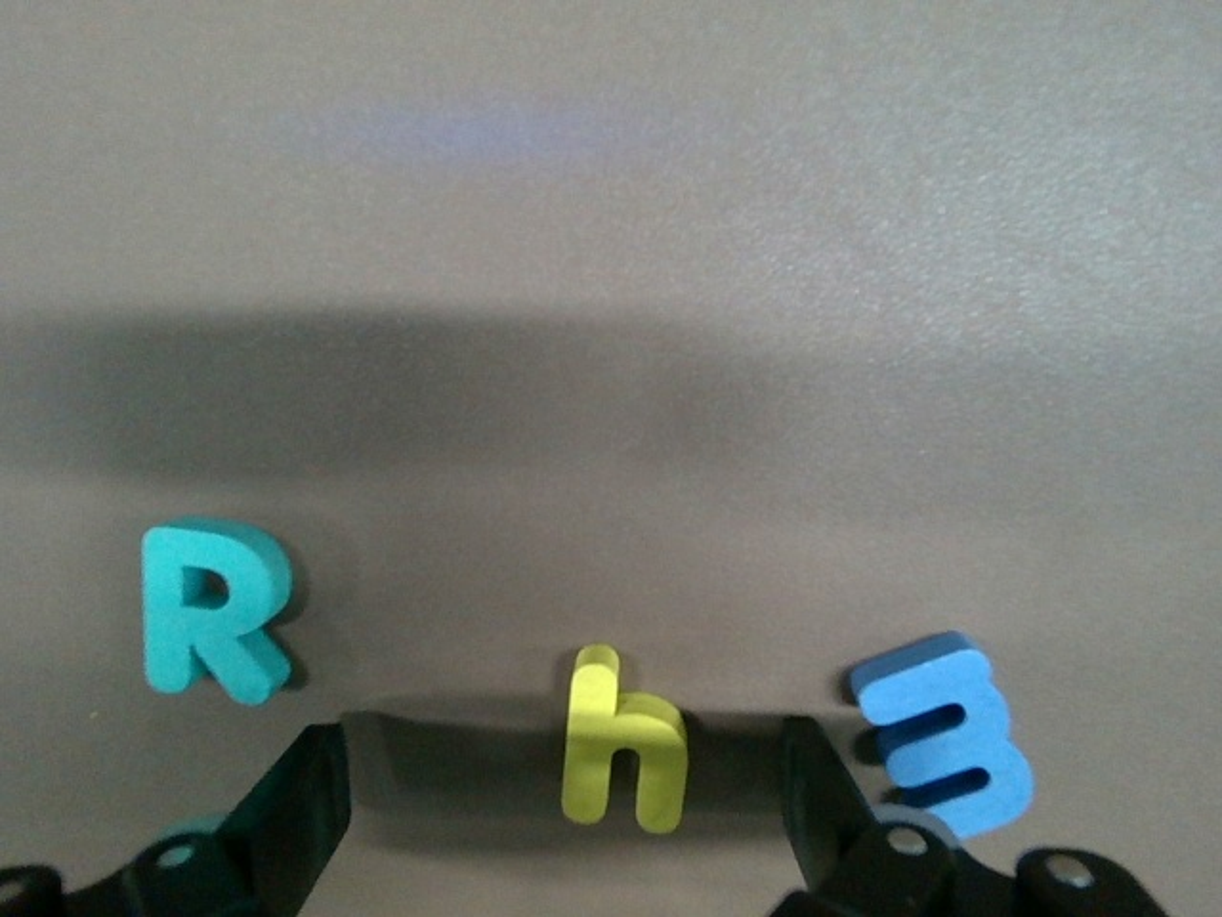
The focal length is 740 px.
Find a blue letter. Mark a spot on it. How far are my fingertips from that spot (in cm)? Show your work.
Where the fingertips would meet: pixel (566, 730), depth: about 16.4 cm
Blue letter: pixel (946, 738), depth: about 13.3 cm
Forward = object depth - fingertip depth = 13.3 - 16.4 = -3.1 cm
Right of the fingertips: about 7.1 cm
Down from the fingertips: about -0.9 cm
Distance = sqrt(forward^2 + right^2 + down^2) = sqrt((-3.1)^2 + 7.1^2 + (-0.9)^2) = 7.8 cm
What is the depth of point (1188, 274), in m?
0.12
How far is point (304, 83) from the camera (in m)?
0.13
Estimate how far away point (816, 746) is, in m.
0.13
